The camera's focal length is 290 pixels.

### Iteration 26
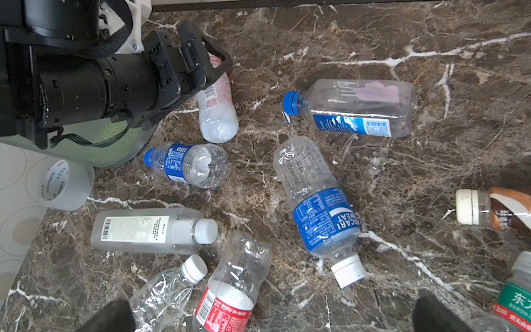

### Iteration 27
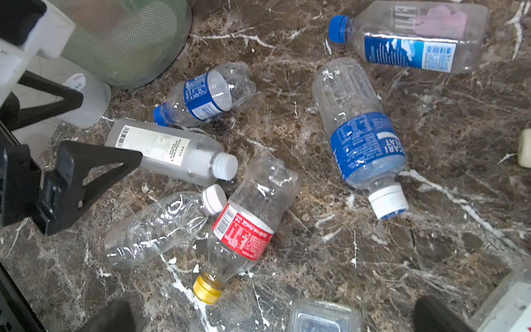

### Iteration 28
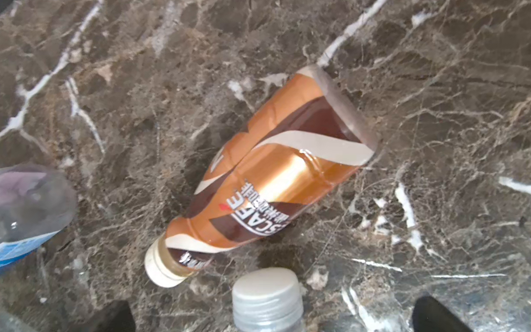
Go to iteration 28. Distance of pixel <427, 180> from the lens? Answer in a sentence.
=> The camera sees pixel <427, 180> at a depth of 0.177m.
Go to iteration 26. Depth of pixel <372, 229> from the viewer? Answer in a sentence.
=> Pixel <372, 229> is at a depth of 0.338m.
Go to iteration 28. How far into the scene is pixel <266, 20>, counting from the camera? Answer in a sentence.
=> The depth at pixel <266, 20> is 0.199m.
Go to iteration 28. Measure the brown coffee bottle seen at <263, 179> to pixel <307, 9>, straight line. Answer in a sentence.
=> The real-world distance between the brown coffee bottle seen at <263, 179> and pixel <307, 9> is approximately 0.119m.
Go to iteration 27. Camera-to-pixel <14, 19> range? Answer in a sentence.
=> Pixel <14, 19> is at a depth of 0.171m.
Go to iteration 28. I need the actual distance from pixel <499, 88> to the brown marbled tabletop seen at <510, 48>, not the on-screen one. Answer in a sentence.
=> The vector from pixel <499, 88> to the brown marbled tabletop seen at <510, 48> has a length of 0.022m.
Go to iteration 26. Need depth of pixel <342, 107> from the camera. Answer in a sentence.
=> Pixel <342, 107> appears at a camera distance of 0.338m.
